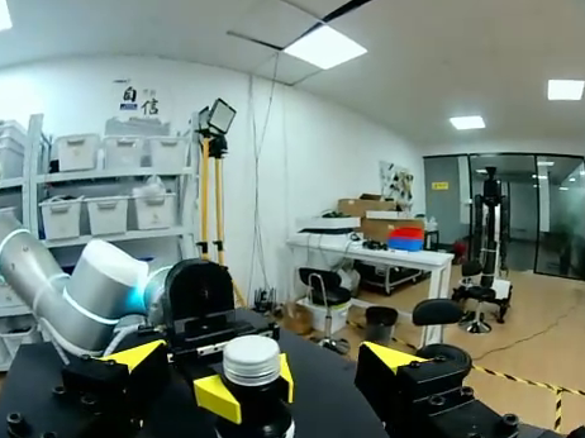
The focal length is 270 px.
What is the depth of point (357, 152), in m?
3.212
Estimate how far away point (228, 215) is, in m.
2.364
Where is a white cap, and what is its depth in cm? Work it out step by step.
Pixel: (250, 355)
Edge pixels: (223, 360), (279, 360)
Size in the image = 279 - 223 = 56 px
Actual size: about 3.5 cm
Depth = focal length * actual size / size in the image = 270 * 3.5 / 56 = 16.9 cm
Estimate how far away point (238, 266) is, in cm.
250.8
